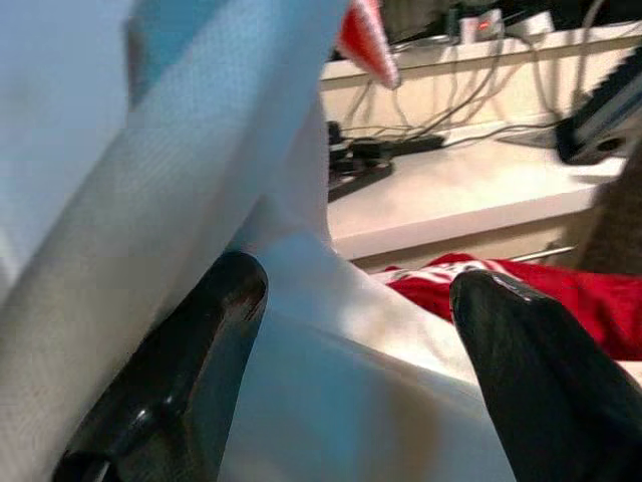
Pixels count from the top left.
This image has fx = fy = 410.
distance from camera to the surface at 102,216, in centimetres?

I'd estimate 5.3 cm.

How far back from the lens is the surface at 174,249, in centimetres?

Maybe 5.8 cm.

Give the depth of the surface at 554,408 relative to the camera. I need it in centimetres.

It's roughly 6.2 cm from the lens.

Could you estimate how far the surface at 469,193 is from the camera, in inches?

Approximately 24.8 in.

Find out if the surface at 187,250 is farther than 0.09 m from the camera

nope

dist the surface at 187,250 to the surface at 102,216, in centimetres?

Around 1.2 cm, point to point.

